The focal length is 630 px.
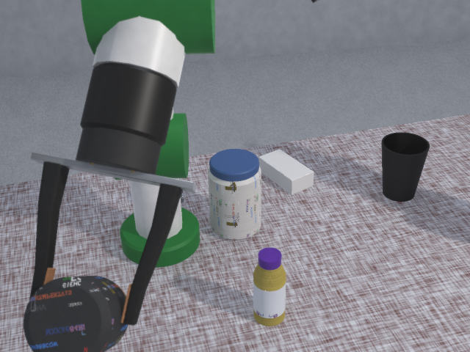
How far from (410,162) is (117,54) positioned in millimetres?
659

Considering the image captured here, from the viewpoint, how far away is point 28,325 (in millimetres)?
455

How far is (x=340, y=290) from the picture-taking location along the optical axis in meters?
0.905

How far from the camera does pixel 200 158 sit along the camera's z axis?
1.225 metres

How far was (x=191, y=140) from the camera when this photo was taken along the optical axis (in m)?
2.700

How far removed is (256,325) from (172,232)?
0.659ft

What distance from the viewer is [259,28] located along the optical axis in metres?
3.392

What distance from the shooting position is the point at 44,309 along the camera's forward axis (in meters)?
0.456

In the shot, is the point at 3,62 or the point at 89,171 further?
the point at 3,62

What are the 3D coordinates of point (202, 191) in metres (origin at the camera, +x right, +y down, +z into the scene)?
(-0.058, 0.028, 1.126)

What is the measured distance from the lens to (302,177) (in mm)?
1107

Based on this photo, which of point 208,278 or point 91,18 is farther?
point 208,278

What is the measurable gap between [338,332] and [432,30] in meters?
3.069

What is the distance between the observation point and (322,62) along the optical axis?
338.0cm

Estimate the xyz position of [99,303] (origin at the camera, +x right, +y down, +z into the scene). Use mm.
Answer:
(-98, 92, 457)

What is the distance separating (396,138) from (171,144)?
43.1cm

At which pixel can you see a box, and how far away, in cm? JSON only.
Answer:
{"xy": [286, 171], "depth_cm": 111.8}

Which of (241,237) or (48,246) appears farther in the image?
(241,237)
